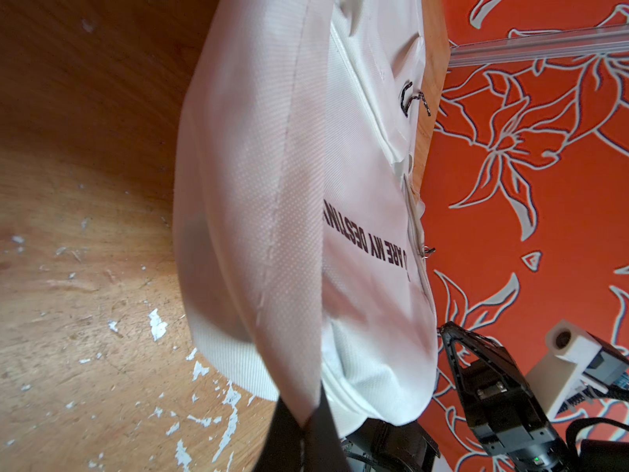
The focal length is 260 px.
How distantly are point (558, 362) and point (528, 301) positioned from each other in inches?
16.46

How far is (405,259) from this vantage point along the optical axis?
0.235 meters

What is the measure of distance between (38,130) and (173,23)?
0.259 feet

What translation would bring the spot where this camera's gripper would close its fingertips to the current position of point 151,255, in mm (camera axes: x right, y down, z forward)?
(-86, -38, 49)

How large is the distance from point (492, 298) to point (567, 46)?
21.35 inches

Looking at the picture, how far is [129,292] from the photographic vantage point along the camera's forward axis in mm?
139

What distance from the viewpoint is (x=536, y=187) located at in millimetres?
628

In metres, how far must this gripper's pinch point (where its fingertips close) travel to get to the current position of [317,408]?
0.025

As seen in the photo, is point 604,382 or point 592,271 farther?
point 592,271

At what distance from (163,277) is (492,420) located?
0.338 m

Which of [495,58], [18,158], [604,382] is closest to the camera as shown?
[18,158]

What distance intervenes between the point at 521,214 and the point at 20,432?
81.7cm

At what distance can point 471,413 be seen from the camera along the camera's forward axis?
29.9cm

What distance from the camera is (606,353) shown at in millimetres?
266

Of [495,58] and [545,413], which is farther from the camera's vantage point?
[495,58]

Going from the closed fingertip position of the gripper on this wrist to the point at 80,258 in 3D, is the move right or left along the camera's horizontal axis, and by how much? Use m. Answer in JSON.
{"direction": "left", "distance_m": 0.103}

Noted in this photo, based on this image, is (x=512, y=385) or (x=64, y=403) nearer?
(x=64, y=403)

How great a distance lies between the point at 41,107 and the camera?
0.314ft

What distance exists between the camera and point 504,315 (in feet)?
2.172

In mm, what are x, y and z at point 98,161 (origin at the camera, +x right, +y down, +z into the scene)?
(-99, -32, 114)

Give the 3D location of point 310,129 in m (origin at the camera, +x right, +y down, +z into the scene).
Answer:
(-0.001, -0.033, 0.087)

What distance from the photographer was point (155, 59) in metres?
0.124

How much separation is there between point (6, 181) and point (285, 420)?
5.02 inches

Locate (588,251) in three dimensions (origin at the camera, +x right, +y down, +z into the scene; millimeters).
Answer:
(571, 29, 587)

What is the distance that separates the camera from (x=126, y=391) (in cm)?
15.0

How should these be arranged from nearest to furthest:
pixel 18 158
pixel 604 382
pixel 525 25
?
pixel 18 158, pixel 604 382, pixel 525 25

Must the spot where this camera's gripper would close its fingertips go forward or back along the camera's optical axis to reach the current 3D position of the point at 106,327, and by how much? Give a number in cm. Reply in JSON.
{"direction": "forward", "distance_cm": 3.8}
